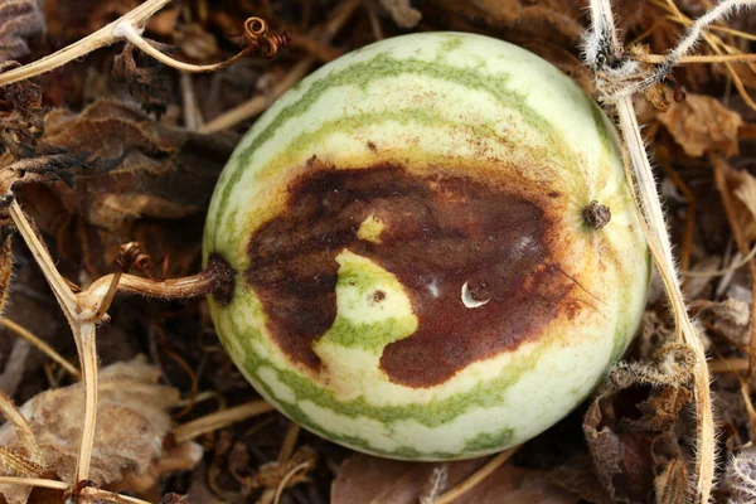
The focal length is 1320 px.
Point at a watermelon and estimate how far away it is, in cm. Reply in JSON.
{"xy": [430, 248], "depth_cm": 48.0}
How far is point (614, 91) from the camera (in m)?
0.511
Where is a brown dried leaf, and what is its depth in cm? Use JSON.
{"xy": [143, 165], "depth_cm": 57.2}
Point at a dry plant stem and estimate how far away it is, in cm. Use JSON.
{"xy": [80, 334], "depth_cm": 48.6}
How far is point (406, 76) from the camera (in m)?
0.494
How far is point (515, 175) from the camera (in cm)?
48.2
